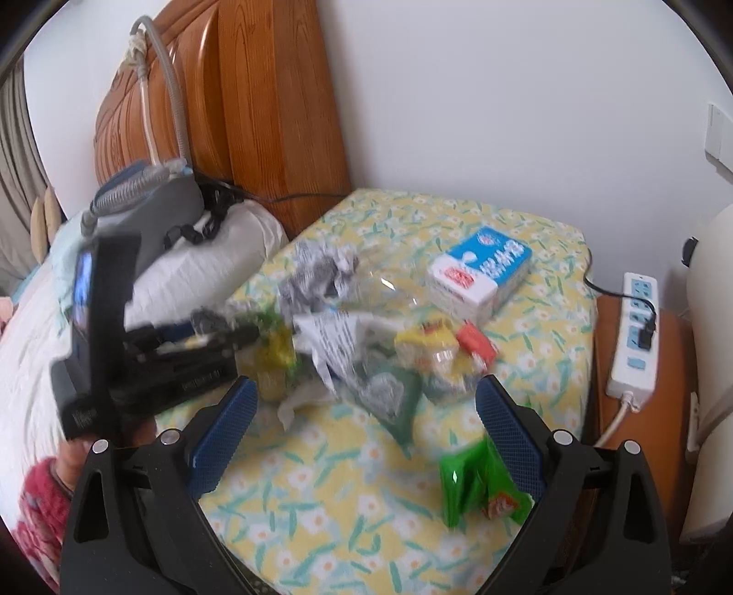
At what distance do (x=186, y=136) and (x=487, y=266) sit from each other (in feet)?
1.724

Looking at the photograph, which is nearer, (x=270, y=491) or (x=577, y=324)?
(x=270, y=491)

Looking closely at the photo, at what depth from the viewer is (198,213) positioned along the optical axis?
0.408 meters

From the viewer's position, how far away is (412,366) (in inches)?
7.63

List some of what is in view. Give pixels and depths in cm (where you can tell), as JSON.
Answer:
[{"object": "red patterned sleeve", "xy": [37, 504]}, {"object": "green wrapper", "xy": [477, 481], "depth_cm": 12.9}]

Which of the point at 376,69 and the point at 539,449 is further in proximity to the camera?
the point at 376,69

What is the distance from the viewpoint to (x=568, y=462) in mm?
52

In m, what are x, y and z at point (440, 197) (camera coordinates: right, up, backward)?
(0.118, 0.165, -0.418)

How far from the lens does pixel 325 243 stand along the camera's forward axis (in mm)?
374

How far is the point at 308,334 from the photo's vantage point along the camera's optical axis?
0.181m

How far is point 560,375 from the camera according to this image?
0.195m

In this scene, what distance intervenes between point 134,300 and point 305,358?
0.276m

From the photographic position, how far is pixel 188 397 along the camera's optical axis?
132 millimetres

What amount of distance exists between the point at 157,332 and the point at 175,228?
259mm

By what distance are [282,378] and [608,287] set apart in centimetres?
52.2

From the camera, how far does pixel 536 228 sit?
337 mm

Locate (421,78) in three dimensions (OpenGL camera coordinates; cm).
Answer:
(8.5, 33.7, -32.3)

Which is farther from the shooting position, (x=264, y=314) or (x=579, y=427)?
(x=264, y=314)
